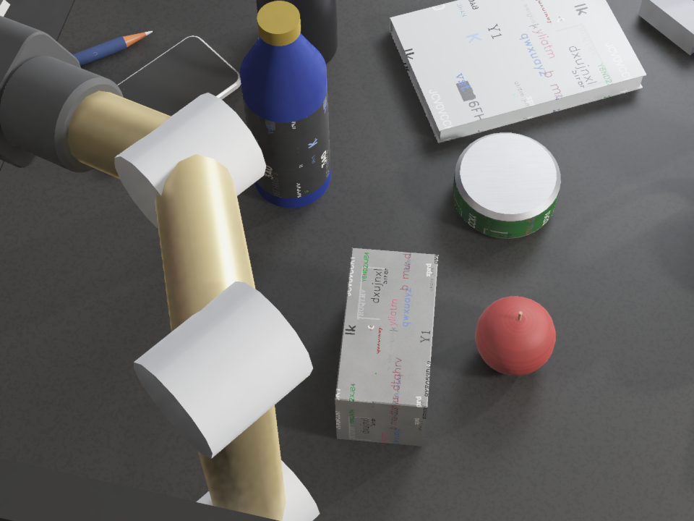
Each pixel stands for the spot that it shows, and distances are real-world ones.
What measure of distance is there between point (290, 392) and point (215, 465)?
331 millimetres

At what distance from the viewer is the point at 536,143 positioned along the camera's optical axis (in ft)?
3.39

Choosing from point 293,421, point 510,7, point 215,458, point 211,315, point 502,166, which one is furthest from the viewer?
point 510,7

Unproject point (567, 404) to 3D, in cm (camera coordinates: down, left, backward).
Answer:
(10.8, -16.6, -95.8)

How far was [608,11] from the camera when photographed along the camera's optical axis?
1.12 metres

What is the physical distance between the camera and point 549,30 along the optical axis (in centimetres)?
111.2

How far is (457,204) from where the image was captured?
1030 millimetres

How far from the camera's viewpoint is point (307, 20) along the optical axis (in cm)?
105.6

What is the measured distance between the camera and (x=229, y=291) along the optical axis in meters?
0.57

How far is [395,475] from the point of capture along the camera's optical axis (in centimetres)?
93.2

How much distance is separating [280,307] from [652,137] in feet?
1.15

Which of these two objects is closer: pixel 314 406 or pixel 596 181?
pixel 314 406

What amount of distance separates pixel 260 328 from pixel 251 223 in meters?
0.49

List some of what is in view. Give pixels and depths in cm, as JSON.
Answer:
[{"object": "bottle", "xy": [287, 108], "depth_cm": 92.8}, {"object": "marker", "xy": [108, 48], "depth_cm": 111.8}]

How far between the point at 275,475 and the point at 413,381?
233 mm

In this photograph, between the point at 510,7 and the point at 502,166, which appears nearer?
the point at 502,166

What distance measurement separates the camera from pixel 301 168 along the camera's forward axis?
3.278 feet

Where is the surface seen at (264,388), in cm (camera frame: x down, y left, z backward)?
(5.6, 3.6, -55.7)
